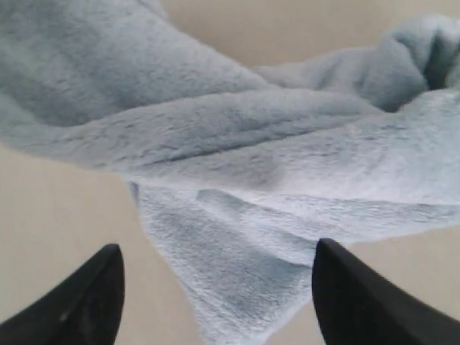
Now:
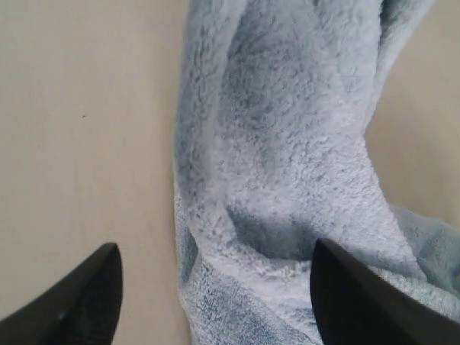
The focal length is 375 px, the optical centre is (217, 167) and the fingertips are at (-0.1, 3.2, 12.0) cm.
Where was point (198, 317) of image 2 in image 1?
[154, 241]
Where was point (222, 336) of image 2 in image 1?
[177, 249]
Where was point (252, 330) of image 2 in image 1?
[215, 235]
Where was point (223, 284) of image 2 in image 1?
[171, 207]
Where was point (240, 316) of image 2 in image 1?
[199, 228]
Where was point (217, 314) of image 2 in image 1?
[166, 232]
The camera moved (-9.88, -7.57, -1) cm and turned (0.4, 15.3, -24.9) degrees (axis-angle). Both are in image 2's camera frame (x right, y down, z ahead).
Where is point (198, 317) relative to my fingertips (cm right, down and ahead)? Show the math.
Same point in image 1: (154, 241)
Lens distortion: small
Corrected for the turn = (154, 241) rotated by (-0.4, -15.3, 24.9) degrees = (17, 191)
Disparity in x = 17 - 198 = -181 px
Pixels from centre = 17 - 217 = -200 px
Depth = (focal length * move right - pixels from centre * move ahead) / disparity = (375 * (-9.88) - (-200) * (-1)) / (-181) = (-3705 - 200) / (-181) = -3905 / (-181) = 21.6 cm
Right of the camera = (x - centre x) * depth / focal length = (198 - 217) * 21.6 / 375 = -1.1 cm
Down from the camera = (y - centre y) * depth / focal length = (317 - 167) * 21.6 / 375 = 8.6 cm
From the fingertips = (right, down, depth) - fingertips = (-1.1, 8.6, 21.6) - (-0.1, 3.2, 12.0) = (-1.0, 5.4, 9.6) cm
Would closing now pinch that exact spot? no
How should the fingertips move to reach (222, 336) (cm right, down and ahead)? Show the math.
Same point in image 1: (177, 249)
Lens distortion: small
Corrected for the turn = (177, 249) rotated by (-0.4, -15.3, 24.9) degrees = (38, 209)
Disparity in x = 38 - 222 = -184 px
Pixels from centre = 38 - 217 = -179 px
Depth = (focal length * move right - pixels from centre * move ahead) / disparity = (375 * (-9.88) - (-179) * (-1)) / (-184) = (-3705 - 179) / (-184) = -3884 / (-184) = 21.1 cm
Right of the camera = (x - centre x) * depth / focal length = (222 - 217) * 21.1 / 375 = 0.3 cm
Down from the camera = (y - centre y) * depth / focal length = (336 - 167) * 21.1 / 375 = 9.5 cm
From the fingertips = (right, down, depth) - fingertips = (0.3, 9.5, 21.1) - (-0.1, 3.2, 12.0) = (0.4, 6.3, 9.1) cm
Would closing now pinch that exact spot? no
